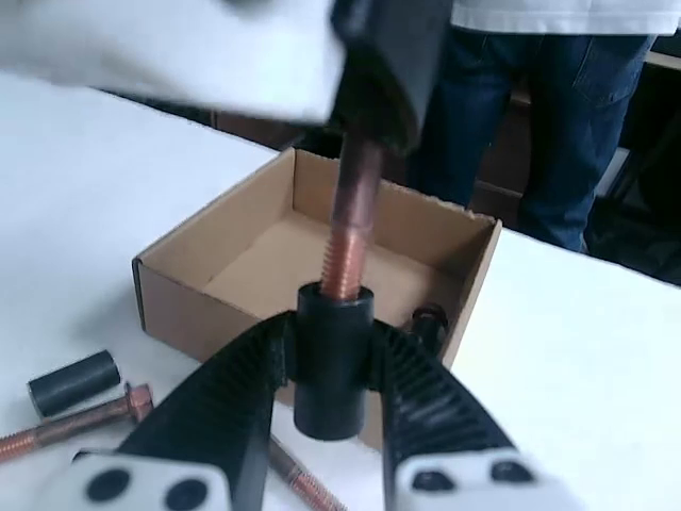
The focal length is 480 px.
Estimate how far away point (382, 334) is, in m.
0.126
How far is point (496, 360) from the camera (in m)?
0.286
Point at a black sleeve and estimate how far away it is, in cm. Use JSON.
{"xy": [331, 373], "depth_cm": 12.4}
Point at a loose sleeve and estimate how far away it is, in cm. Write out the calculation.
Location: (73, 381)
Endpoints: (67, 366), (82, 401)
Apparent span = √((82 − 67)² + (401 − 366)²) = 38 px
Actual span ≈ 1.8 cm
Depth = focal length × actual span / apparent span = 480 × 1.8 / 38 = 22.7 cm
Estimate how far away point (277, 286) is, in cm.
31.2
